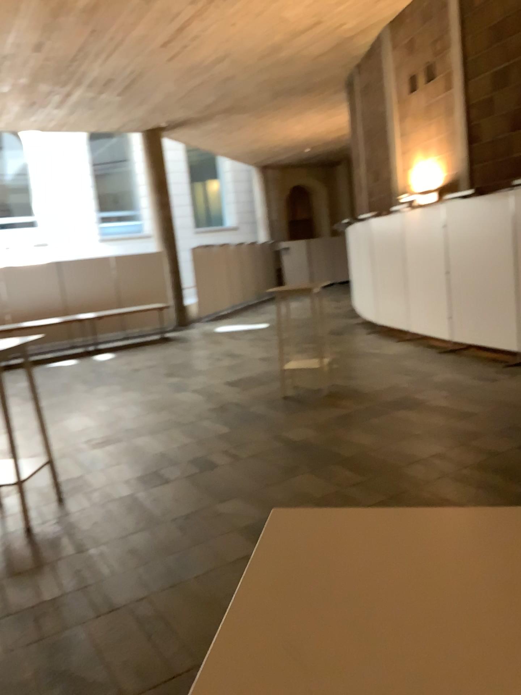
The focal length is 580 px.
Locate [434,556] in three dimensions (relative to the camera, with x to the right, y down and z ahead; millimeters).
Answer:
(216, 267, 720)

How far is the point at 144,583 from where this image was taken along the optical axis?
9.62 ft

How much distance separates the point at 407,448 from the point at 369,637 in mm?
3875

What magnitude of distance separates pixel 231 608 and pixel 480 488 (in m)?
3.24

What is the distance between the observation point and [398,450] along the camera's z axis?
427 cm

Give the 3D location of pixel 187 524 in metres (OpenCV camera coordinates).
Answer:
(-0.44, 1.12, 3.57)

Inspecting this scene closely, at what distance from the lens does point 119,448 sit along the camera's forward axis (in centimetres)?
495

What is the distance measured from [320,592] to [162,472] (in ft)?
12.7

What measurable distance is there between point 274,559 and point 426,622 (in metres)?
0.22

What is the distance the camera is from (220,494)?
3.95 m

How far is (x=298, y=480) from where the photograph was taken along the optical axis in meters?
4.01

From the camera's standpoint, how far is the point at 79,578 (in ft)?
10.0

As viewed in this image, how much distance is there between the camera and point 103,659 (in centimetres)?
238

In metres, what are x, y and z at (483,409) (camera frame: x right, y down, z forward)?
(1.87, 0.59, 4.88)

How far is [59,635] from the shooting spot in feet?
8.44

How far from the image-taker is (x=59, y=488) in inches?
167
